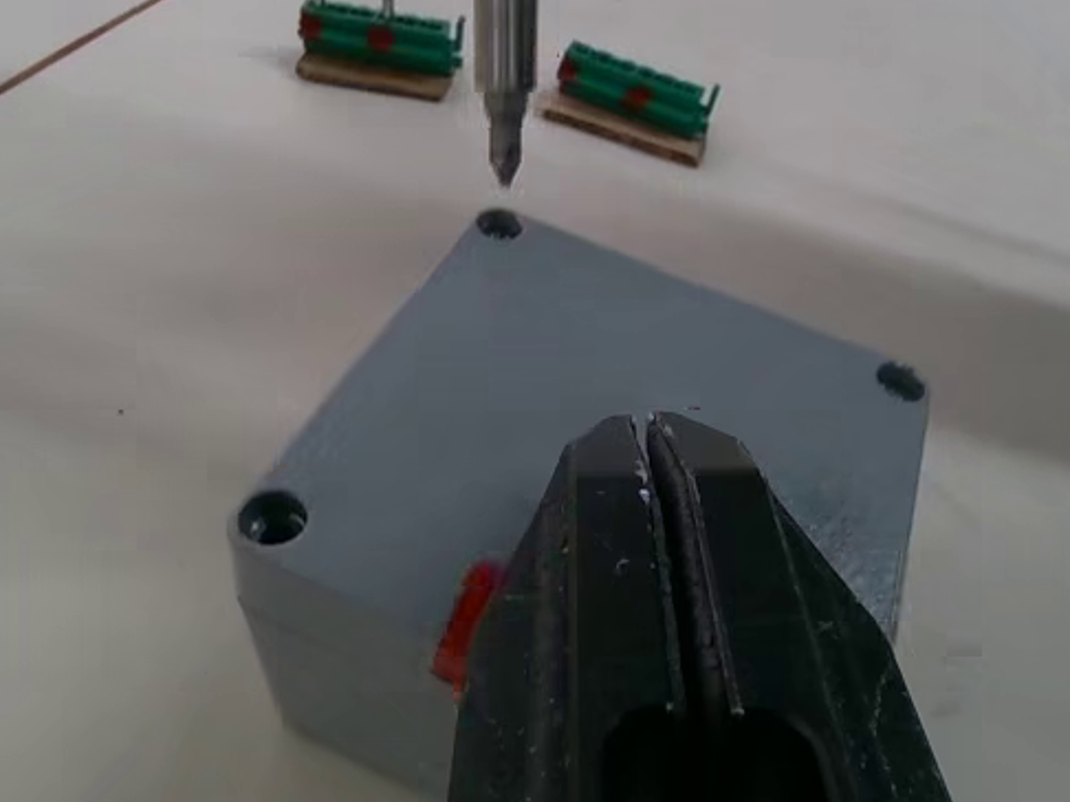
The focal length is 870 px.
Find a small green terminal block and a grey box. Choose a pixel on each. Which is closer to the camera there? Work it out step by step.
Small green terminal block: pixel (619, 87), depth ≈ 27.3 cm
Grey box: pixel (542, 331), depth ≈ 13.6 cm
Depths: 13.6 < 27.3
Answer: grey box
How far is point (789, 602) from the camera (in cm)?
6.4
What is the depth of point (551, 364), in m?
0.132
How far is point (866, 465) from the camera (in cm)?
12.4
